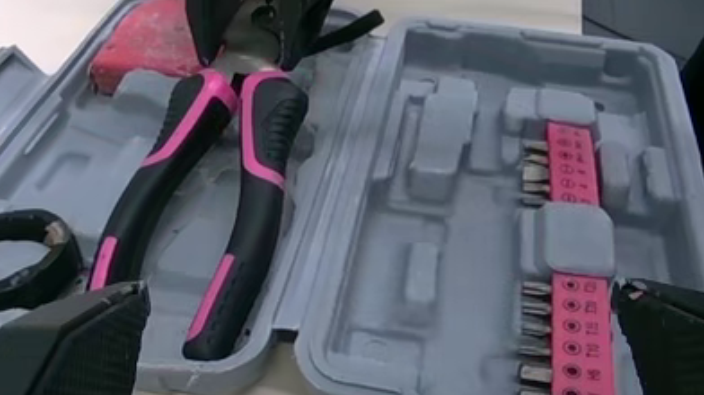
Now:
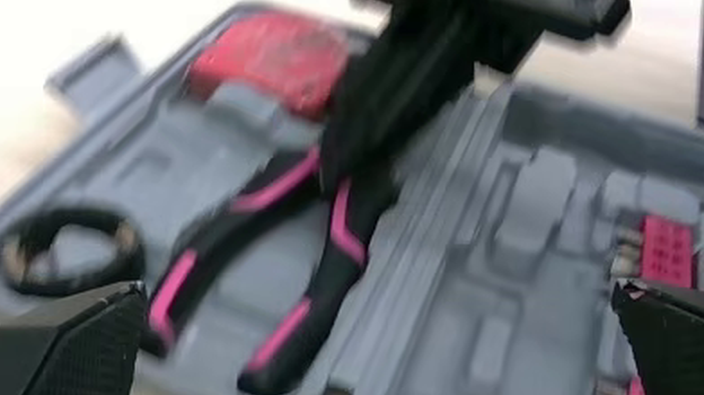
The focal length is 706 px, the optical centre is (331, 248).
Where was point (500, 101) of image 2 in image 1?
[396, 41]
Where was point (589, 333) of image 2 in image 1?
[511, 239]
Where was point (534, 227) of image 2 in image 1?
[445, 152]
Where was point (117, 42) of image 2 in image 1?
[12, 54]
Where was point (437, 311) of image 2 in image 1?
[366, 247]
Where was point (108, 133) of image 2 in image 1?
[20, 141]
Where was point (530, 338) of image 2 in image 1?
[457, 255]
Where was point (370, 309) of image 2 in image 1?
[302, 257]
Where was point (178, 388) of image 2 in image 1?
hidden
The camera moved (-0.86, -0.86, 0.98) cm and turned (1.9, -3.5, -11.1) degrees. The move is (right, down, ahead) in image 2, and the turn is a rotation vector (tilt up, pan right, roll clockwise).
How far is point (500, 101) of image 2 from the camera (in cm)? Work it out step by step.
In image 1: (396, 41)
Lens distortion: small
With the camera's turn undone = (396, 41) rotated by (-1.9, 3.5, 11.1) degrees = (475, 85)
Shift in x = 475 - 500 = -25 px
Pixels from centre = 475 - 331 = 144 px
Depth = (focal length * move right - pixels from centre * move ahead) / shift = (706 * (-0.86) - 144 * 0.98) / (-25) = (-607.16 - 141.12) / (-25) = -748.28 / (-25) = 29.9 cm
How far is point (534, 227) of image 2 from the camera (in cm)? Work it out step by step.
In image 1: (445, 152)
Lens distortion: small
With the camera's turn undone = (445, 152) rotated by (-1.9, 3.5, 11.1) degrees = (503, 203)
Shift in x = 503 - 534 = -31 px
Pixels from centre = 503 - 331 = 172 px
Depth = (focal length * move right - pixels from centre * move ahead) / shift = (706 * (-0.86) - 172 * 0.98) / (-31) = (-607.16 - 168.56) / (-31) = -775.72 / (-31) = 25.0 cm
